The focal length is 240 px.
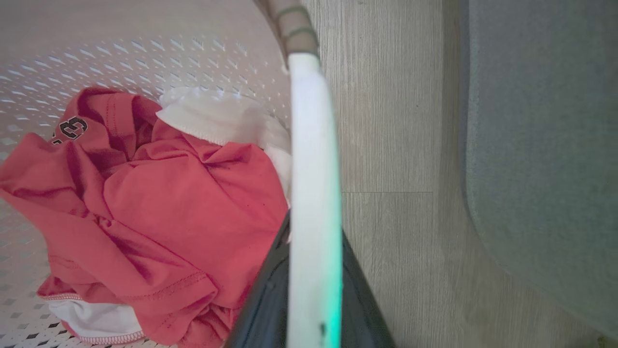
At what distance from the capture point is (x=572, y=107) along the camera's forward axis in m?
0.103

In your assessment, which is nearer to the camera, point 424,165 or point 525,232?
point 525,232

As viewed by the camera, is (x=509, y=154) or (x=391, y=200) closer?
(x=509, y=154)

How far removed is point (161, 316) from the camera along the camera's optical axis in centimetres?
18.1

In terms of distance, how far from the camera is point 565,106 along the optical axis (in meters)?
0.106

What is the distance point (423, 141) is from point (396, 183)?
0.066 metres

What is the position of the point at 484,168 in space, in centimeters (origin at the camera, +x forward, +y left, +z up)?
(16.5, -12.3, 0.1)

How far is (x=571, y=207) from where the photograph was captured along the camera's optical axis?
0.106 metres

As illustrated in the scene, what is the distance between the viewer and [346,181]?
0.323m

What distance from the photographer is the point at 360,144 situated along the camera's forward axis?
12.68 inches

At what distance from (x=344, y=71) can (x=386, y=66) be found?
2.20 inches

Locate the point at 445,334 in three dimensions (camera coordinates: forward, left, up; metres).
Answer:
(0.325, -0.194, -0.231)

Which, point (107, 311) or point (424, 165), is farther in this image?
point (424, 165)

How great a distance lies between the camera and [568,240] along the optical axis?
0.363 feet

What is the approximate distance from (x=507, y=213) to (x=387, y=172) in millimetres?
172

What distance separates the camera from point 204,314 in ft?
0.630

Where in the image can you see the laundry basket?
(316, 289)

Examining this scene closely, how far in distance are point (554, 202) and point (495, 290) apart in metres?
0.284
